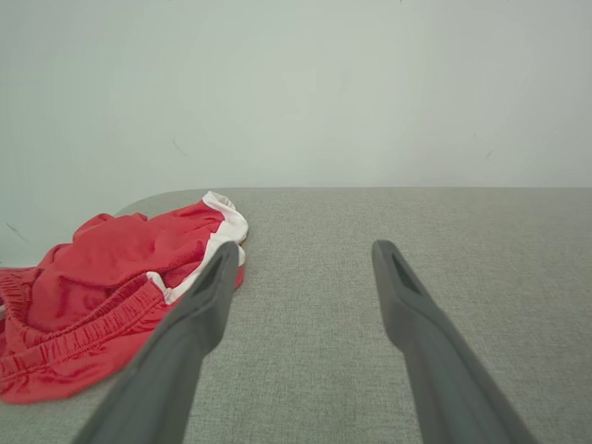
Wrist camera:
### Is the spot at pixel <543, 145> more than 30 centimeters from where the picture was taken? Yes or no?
Yes.

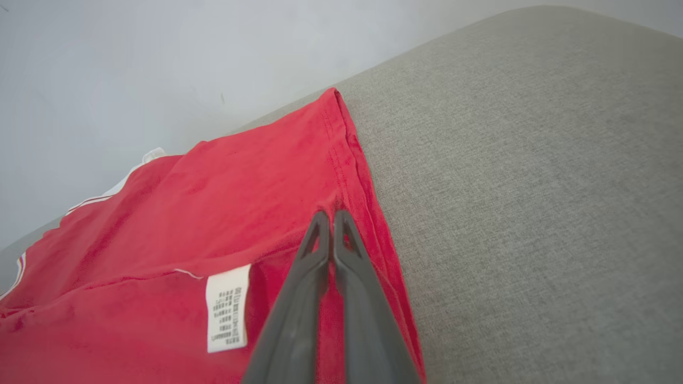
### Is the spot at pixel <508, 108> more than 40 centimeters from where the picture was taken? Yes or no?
No.

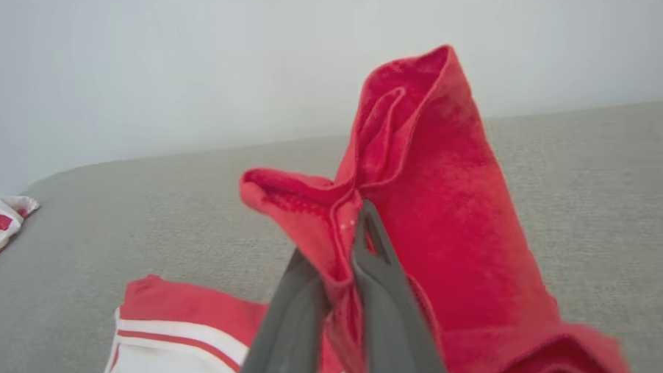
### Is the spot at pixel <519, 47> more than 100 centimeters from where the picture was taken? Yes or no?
No.

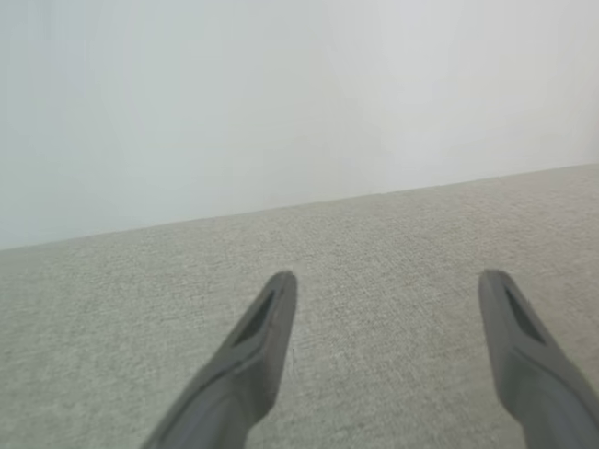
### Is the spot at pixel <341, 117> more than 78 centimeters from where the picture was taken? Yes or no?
No.

